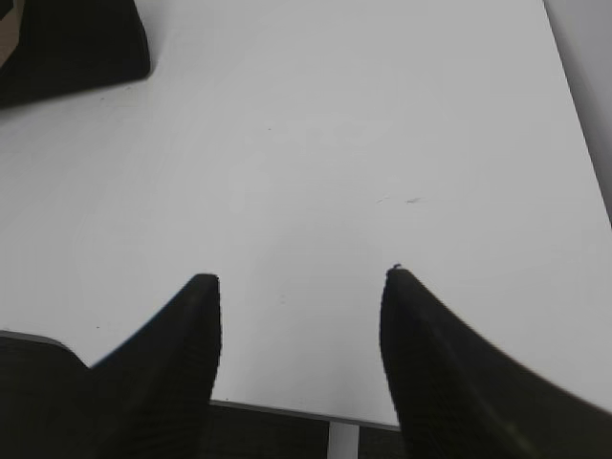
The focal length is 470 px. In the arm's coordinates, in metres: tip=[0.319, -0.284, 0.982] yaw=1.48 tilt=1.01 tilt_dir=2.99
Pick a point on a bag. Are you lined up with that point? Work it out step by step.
Bag: at (76, 48)
Going straight down, the gripper lands at: (265, 437)
Error right in the picture ≈ -0.164 m
Error up in the picture ≈ 0.280 m
Picture right, in the arm's axes = (cos(yaw), sin(yaw)) = (cos(1.48), sin(1.48)) = (0.091, 0.996)
Picture up, in the arm's axes = (-sin(yaw), cos(yaw)) = (-0.996, 0.091)
Move = error right · picture right + error up · picture up = -0.164 · (0.091, 0.996) + 0.280 · (-0.996, 0.091) = (-0.294, -0.138) m
New position = tip + move = (0.319, -0.284) + (-0.294, -0.138) = (0.025, -0.422) m
Length of the move = √((-0.294)² + (-0.138)²) = 0.325 m
Lined up (within 0.02 m)? 0.325 ≥ 0.02, so no
